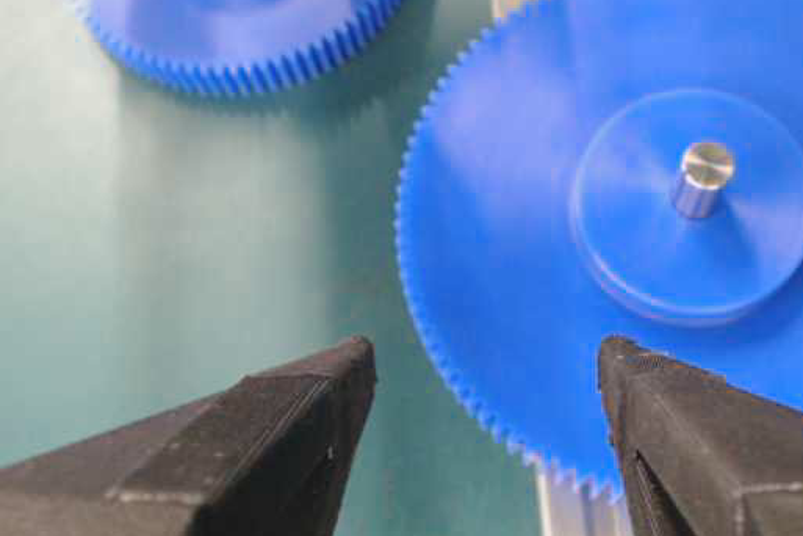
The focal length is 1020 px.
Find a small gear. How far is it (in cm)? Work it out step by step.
Position in the image: (235, 19)
Endpoints: (83, 19), (387, 19)
Size in pixels = 387 - 83 = 304 px
Real size ≈ 10.1 cm
Distance from the camera = focal length · real size / size in pixels = 1020 · 10.1 / 304 = 33.9 cm
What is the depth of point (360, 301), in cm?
31.6
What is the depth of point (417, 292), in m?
0.259
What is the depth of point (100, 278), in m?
0.320
